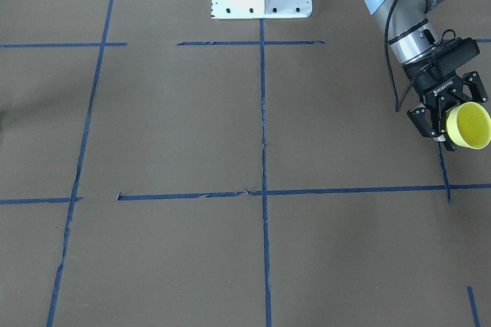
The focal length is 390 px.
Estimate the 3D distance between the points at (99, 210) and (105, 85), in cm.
30.5
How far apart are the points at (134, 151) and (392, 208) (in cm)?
57.7
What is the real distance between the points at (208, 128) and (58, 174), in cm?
33.1
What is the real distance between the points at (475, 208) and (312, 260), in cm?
37.3
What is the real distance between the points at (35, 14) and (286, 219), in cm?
83.4
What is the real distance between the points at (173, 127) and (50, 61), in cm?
36.3
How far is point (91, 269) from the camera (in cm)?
75.8
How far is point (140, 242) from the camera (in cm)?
78.3
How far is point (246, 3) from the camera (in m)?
1.03
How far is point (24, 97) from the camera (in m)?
0.90
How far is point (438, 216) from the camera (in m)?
0.83
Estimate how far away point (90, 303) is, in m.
0.73
